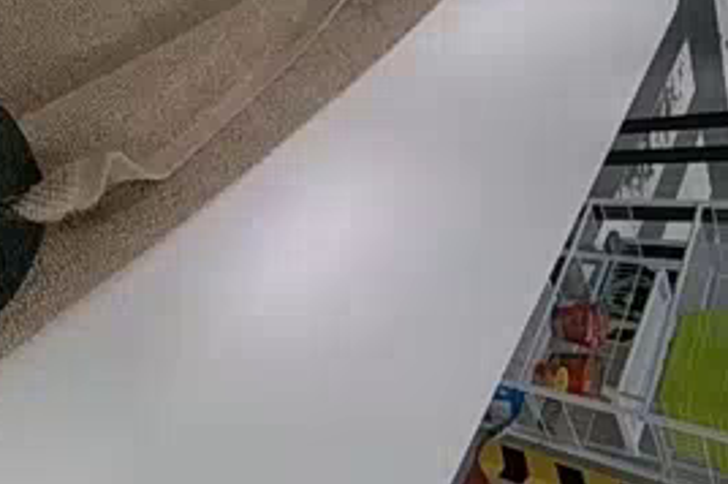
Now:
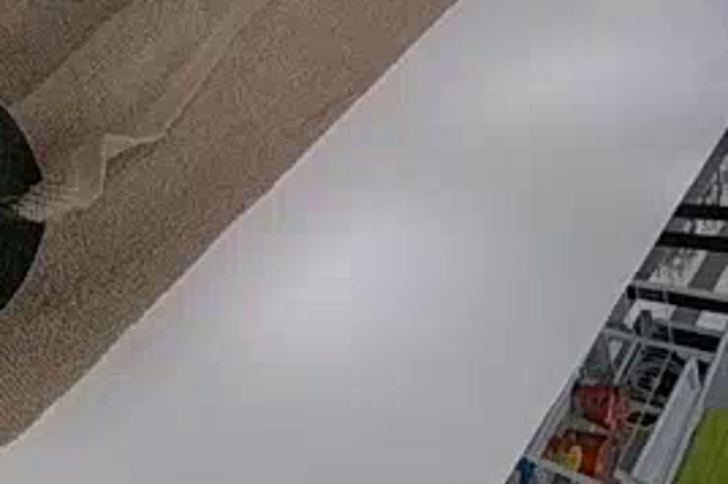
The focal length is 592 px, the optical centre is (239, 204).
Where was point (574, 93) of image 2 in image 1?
out of view
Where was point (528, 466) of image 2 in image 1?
[518, 394]
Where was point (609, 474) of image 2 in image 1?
[597, 390]
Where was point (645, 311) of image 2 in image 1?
[613, 231]
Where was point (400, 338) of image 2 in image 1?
[355, 259]
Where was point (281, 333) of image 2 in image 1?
[210, 263]
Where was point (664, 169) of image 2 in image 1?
[615, 63]
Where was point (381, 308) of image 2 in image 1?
[328, 227]
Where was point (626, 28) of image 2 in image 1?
out of view
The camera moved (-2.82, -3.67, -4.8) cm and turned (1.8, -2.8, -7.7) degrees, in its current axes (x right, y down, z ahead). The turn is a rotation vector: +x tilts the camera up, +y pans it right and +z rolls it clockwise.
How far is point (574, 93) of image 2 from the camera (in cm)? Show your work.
Match in image 1: out of view, so can't triangulate
Depth ≈ 53.5 cm
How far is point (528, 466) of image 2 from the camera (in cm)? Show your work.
Match in image 1: (518, 394)
Lens distortion: small
Without the rotation = (518, 394) rotated by (-1.8, 2.8, 7.7) degrees = (527, 459)
Disparity in y = 459 − 466 = -7 px, too small to triangulate
Depth ≈ 150.0 cm
